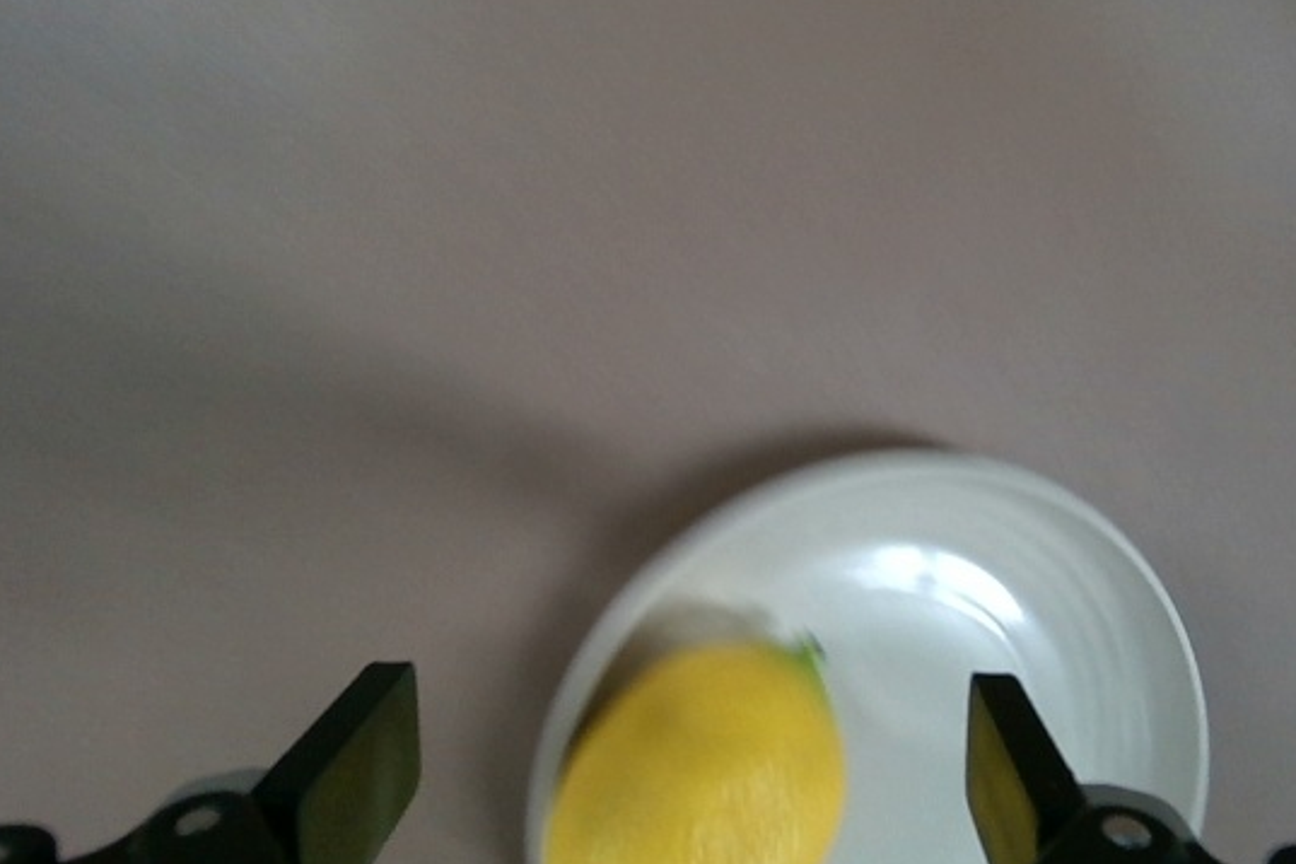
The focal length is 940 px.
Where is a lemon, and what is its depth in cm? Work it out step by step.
Location: (693, 816)
Opposite edges: (561, 785), (843, 785)
Size in pixels = 843 - 561 = 282 px
Actual size ≈ 7.1 cm
Depth = focal length × actual size / size in pixels = 940 × 7.1 / 282 = 23.7 cm
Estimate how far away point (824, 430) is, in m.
0.25
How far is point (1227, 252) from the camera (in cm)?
29.3
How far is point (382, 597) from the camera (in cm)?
22.0
